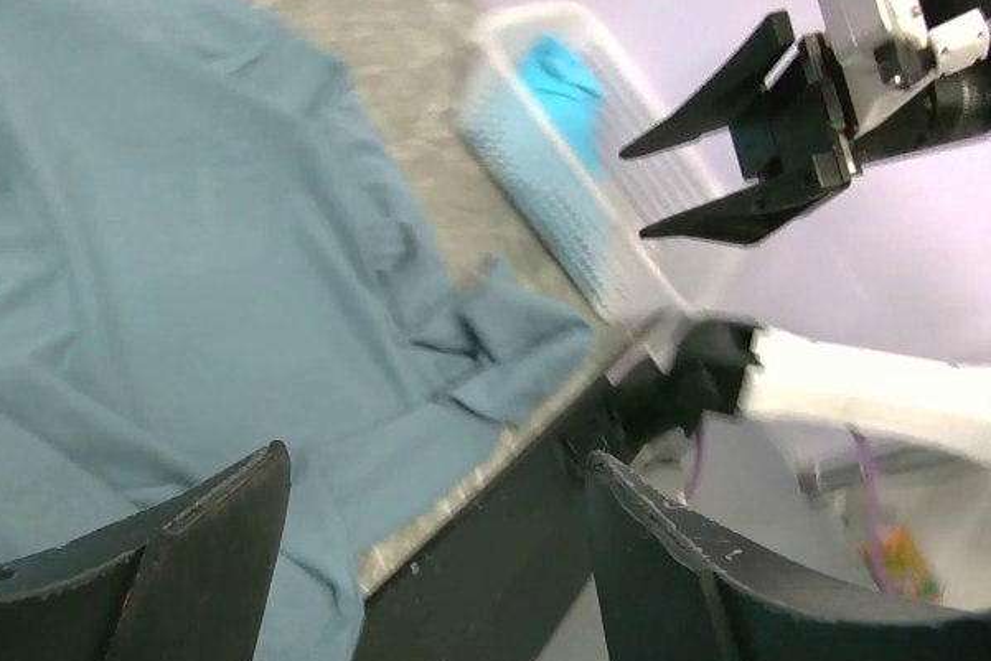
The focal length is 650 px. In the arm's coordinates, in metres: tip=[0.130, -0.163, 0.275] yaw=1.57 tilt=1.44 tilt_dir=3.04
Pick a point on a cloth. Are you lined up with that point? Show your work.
Cloth: pixel (190, 274)
Going straight down, the gripper lands at: (149, 620)
Gap right in the picture ≈ -0.027 m, ignoring height (the point only appears right of the landing spot because of the viewpoint)
Gap up in the picture ≈ 0.216 m
Picture right, in the arm's axes = (cos(yaw), sin(yaw)) = (cos(1.57), sin(1.57)) = (0.001, 1.000)
Picture up, in the arm's axes = (-sin(yaw), cos(yaw)) = (-1.000, 0.001)
Move = gap right × picture right + gap up × picture up = -0.027 × (0.001, 1.000) + 0.216 × (-1.000, 0.001) = (-0.216, -0.027) m
Goal = tip + move = (0.130, -0.163) + (-0.216, -0.027) = (-0.086, -0.190) m
Distance to move = √((-0.216)² + (-0.027)²) = 0.218 m
Lined up (within 0.02 m)? 0.218 ≥ 0.02, so no
